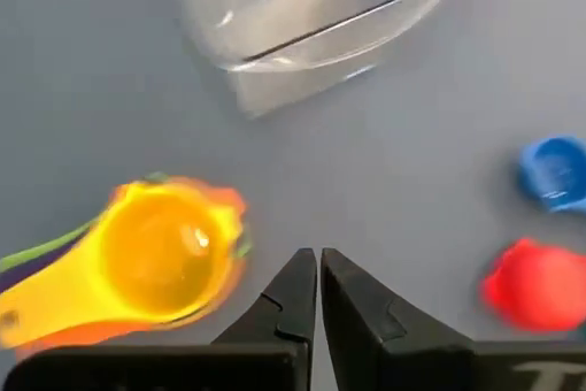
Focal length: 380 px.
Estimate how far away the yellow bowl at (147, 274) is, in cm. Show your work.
True size ≈ 12.4 cm
Opposite edges: (22, 280), (240, 237)
Apparent size = sqrt((240 - 22)^2 + (280 - 237)^2) = 222 px
Distance = focal length * true size / apparent size = 380 * 12.4 / 222 = 21.2 cm
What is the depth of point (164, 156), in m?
0.283
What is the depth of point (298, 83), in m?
0.296
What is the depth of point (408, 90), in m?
0.302
